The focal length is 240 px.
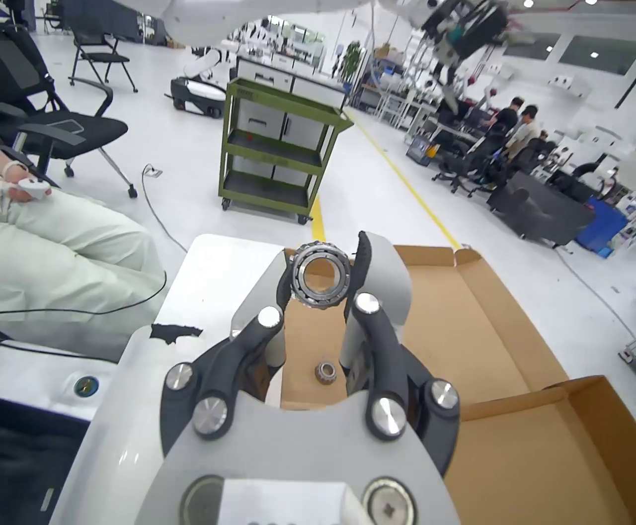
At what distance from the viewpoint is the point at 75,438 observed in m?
0.45

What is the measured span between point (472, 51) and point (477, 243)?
8.039 feet

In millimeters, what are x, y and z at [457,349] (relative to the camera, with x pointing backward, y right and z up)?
(-410, 261, -169)

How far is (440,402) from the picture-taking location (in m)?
0.07

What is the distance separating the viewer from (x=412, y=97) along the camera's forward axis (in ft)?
15.72

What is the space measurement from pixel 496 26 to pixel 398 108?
19.133ft

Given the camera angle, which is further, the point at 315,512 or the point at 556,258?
the point at 556,258

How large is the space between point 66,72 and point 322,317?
15.192 feet

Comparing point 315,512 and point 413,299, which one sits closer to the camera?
point 315,512

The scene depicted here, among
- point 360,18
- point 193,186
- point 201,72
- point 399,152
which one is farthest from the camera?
point 360,18

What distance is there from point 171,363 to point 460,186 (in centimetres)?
393.9

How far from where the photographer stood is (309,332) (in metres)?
0.46

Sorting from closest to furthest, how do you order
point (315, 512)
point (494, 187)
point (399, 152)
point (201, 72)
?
1. point (315, 512)
2. point (201, 72)
3. point (494, 187)
4. point (399, 152)

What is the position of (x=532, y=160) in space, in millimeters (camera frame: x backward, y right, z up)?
(-2735, 2754, 1154)

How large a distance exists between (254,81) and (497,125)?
2.87 metres

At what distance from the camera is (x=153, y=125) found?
7.471 ft

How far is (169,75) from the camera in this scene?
366.5 centimetres

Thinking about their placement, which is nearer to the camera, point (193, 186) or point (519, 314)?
point (519, 314)

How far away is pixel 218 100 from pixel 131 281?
2.83 m

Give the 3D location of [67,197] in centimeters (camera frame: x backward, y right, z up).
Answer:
(-65.8, -71.2, 16.7)

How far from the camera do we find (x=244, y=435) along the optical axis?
0.181 ft

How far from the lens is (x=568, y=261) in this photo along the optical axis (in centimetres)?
261.9

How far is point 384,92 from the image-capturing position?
194.60 inches
